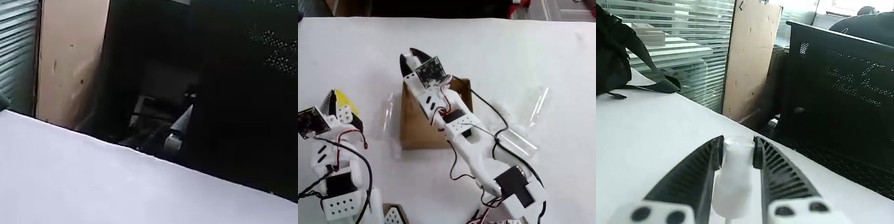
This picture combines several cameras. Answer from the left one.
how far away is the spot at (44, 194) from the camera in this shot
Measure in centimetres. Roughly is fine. I'd estimate 39 centimetres.
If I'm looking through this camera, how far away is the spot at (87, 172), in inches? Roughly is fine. 17 inches from the camera.
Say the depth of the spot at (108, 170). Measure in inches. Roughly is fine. Somewhere near 17 inches.
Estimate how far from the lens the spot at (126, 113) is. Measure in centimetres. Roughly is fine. I'd say 187 centimetres.
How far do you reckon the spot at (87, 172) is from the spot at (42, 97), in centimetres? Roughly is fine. I get 73 centimetres.
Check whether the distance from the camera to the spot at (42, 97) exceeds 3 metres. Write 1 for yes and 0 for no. 0
